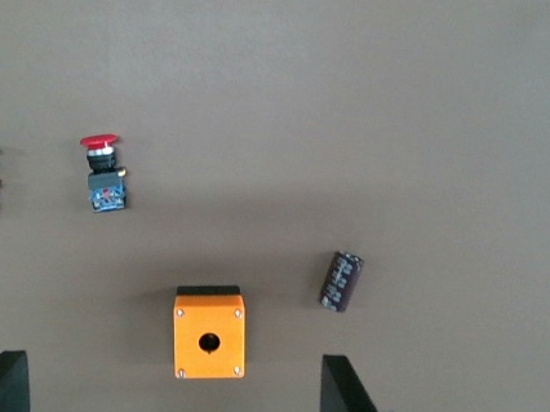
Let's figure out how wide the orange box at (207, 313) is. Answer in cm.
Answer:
7.1 cm
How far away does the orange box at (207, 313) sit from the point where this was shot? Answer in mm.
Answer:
507 mm
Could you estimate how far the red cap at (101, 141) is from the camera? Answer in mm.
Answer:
507 mm
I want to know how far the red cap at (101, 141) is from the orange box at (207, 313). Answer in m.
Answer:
0.204 m
